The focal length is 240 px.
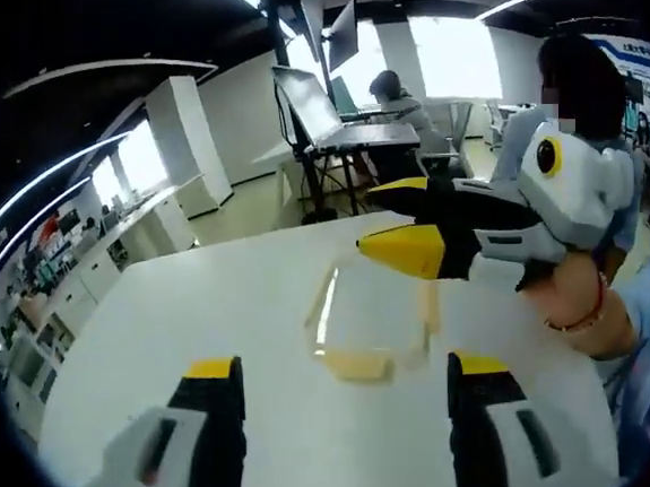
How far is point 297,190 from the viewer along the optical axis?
2.505 metres

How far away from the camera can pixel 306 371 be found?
0.777 ft

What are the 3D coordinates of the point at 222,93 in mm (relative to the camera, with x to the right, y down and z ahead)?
(-2061, -2910, 3668)

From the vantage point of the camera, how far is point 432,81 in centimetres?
325.1

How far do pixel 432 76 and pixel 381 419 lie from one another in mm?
4752

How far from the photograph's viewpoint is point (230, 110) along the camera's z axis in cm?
383.8

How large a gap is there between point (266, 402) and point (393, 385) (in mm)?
137

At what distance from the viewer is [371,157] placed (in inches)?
65.39

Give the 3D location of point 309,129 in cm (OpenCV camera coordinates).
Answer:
(-4.0, -26.3, 50.7)

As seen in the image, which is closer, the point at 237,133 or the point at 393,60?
the point at 393,60

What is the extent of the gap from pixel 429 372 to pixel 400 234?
163 mm

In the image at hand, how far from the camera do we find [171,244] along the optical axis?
2.359 meters

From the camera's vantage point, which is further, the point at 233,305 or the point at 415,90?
the point at 415,90

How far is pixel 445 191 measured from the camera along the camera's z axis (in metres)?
0.152

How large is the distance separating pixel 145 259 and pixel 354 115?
3.033 metres

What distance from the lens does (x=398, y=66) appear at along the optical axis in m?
3.251

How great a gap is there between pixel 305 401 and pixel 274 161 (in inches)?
72.08

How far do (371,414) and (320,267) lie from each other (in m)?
0.251

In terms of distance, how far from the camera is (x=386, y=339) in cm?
24.4

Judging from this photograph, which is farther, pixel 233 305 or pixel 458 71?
pixel 458 71

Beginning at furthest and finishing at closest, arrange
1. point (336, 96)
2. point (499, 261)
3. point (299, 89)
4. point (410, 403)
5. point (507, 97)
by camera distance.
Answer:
1. point (507, 97)
2. point (336, 96)
3. point (299, 89)
4. point (499, 261)
5. point (410, 403)

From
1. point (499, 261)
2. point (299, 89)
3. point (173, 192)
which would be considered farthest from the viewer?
point (173, 192)

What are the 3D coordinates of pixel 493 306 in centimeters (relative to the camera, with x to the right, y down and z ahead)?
(19.9, 7.6, 22.5)
